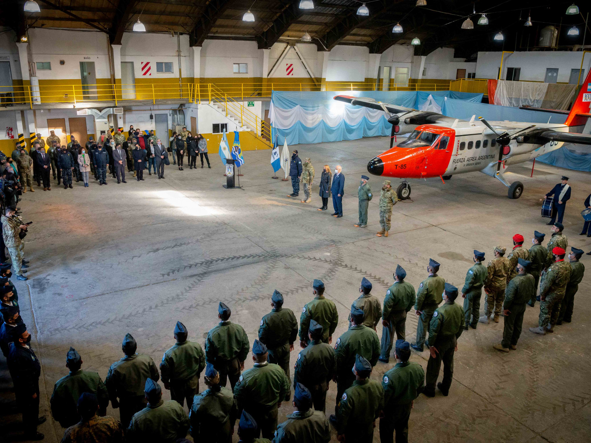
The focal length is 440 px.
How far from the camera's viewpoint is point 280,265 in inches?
417

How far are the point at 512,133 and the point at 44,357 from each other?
16243 mm

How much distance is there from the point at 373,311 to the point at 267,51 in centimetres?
2456

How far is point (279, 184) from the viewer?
17956mm

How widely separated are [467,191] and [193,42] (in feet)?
57.0

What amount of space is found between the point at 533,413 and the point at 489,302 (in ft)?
8.41

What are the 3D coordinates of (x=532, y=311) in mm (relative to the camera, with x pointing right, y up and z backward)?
(4844, -1832, -9078)

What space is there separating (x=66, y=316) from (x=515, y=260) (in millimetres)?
8757

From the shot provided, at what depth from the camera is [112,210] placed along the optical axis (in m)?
14.4

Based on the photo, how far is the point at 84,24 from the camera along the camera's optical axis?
71.4 ft

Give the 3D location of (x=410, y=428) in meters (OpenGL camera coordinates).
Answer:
(1.52, -2.74, -5.84)

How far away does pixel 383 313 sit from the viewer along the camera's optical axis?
6.88m

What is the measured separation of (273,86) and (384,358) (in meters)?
25.0

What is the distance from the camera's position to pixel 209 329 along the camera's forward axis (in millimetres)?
7915

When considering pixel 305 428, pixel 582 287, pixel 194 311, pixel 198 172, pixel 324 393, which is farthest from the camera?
pixel 198 172

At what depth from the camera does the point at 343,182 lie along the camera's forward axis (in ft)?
44.2

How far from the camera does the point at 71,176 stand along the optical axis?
16.9 m

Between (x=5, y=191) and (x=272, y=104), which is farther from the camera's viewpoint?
(x=272, y=104)

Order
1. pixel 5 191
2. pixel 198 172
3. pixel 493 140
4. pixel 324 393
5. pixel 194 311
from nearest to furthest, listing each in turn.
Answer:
pixel 324 393, pixel 194 311, pixel 5 191, pixel 493 140, pixel 198 172

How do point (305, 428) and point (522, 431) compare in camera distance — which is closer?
point (305, 428)

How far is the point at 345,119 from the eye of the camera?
28679 millimetres

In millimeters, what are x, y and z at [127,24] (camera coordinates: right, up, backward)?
(-8654, 10102, -22161)
